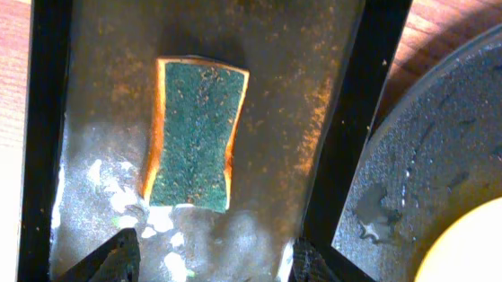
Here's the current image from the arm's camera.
**Question:** Please say distance from gripper finger tip until the sponge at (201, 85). Reply in plain English.
**Answer:** 9 cm away.

